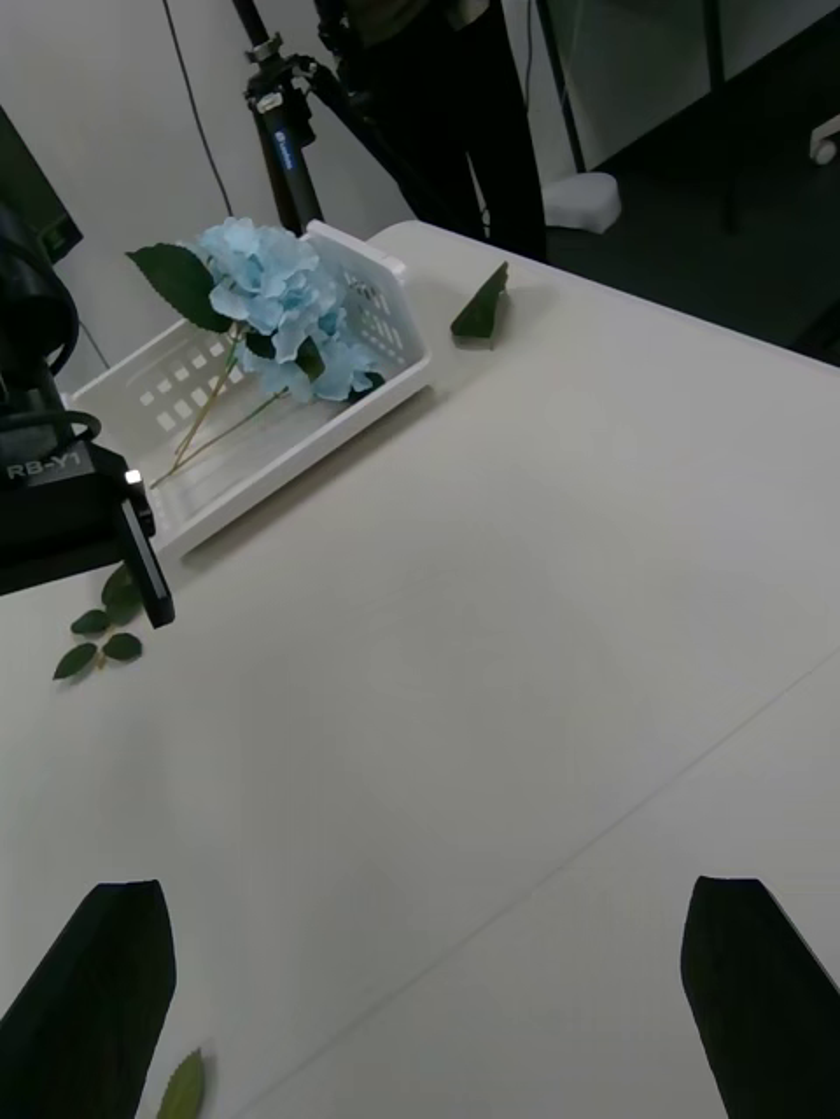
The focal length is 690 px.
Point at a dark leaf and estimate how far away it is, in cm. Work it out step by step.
Pixel: (79, 658)
Edge pixels: (52, 676), (95, 648)
Span in pixels = √((95 − 52)² + (676 − 648)²) = 51 px
Physical span ≈ 4.5 cm
Distance from the camera = focal length × physical span / span in pixels = 690 × 4.5 / 51 = 60.9 cm
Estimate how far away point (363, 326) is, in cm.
75.5
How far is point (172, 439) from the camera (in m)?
0.827
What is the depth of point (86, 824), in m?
0.509
